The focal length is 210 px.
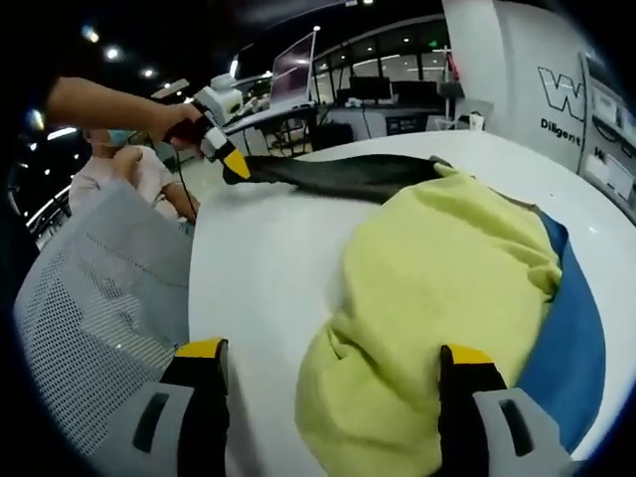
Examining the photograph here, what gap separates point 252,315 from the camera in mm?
156

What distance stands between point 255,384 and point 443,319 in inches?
5.18

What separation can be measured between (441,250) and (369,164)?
188mm

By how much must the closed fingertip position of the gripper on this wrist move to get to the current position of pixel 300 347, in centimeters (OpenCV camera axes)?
(-3.1, 1.2, 0.4)

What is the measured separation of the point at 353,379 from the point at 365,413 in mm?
23

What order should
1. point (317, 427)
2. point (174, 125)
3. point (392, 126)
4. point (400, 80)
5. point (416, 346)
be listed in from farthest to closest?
1. point (400, 80)
2. point (392, 126)
3. point (174, 125)
4. point (416, 346)
5. point (317, 427)

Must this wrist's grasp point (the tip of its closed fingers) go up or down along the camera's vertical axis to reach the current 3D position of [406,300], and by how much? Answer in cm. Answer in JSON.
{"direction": "up", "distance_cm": 2.2}

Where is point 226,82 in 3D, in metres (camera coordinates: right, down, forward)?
(-0.164, -0.261, 0.225)

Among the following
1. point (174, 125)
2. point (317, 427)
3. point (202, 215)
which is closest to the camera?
point (317, 427)

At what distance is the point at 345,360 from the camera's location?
0.367 ft

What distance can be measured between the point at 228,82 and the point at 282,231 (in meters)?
0.27

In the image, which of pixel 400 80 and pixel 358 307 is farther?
pixel 400 80

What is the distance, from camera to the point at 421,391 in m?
0.09

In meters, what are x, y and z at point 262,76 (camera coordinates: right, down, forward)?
(-1.839, -4.741, 4.123)

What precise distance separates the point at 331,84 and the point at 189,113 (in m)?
5.87

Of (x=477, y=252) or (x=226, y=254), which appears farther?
(x=226, y=254)

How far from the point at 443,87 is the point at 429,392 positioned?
2.67m

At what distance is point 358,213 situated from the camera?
247mm

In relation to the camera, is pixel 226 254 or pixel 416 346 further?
pixel 226 254

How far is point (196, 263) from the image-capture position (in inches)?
8.69

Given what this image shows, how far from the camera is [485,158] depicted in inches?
15.00

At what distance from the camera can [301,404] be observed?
0.320 feet

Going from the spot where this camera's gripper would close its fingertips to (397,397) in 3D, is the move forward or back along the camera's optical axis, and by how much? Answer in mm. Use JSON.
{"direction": "back", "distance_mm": 36}

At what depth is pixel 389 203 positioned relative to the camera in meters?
0.20

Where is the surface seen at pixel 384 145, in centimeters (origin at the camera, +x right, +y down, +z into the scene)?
(13.9, -26.2, 48.0)

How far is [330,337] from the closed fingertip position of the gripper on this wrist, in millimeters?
11

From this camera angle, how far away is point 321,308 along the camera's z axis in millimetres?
154
